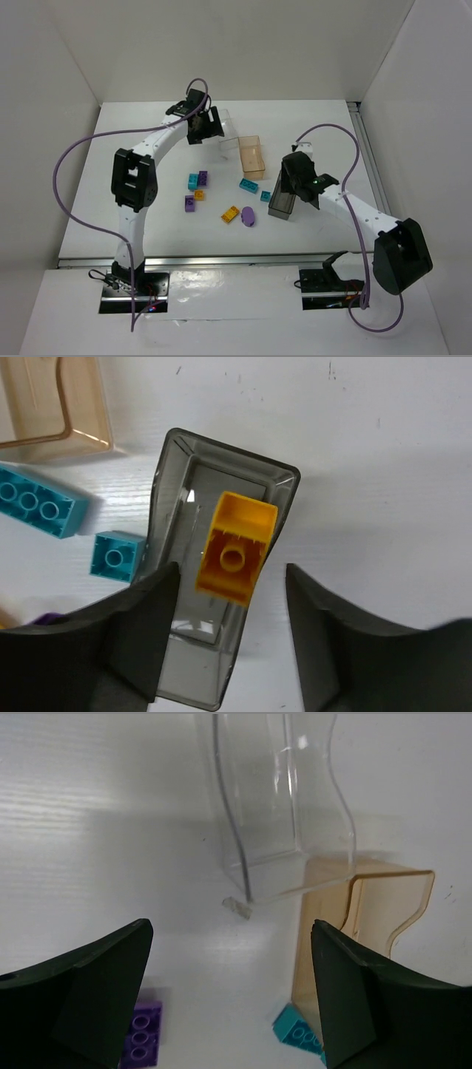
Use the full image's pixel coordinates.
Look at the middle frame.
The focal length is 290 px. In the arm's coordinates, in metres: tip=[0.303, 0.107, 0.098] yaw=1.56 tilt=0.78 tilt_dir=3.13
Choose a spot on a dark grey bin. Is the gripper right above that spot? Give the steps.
Dark grey bin: pixel (177, 653)
Spot straight below the gripper: (236, 546)
Gap right in the image ~ -0.047 m
Gap up in the image ~ -0.082 m
Image right, in the arm's axes = (cos(yaw), sin(yaw)) = (cos(1.56), sin(1.56)) = (0.011, 1.000)
Image up, in the arm's axes = (-sin(yaw), cos(yaw)) = (-1.000, 0.011)
Move = gap right * image right + gap up * image up = -0.047 * (0.011, 1.000) + (-0.082) * (-1.000, 0.011) = (0.081, -0.048) m
New position = tip + move = (0.303, 0.107) + (0.081, -0.048) = (0.384, 0.059) m
Distance to move = sqrt(0.081**2 + (-0.048)**2) = 0.094 m
Lined up (within 0.02 m)? 0.094 >= 0.02, so no
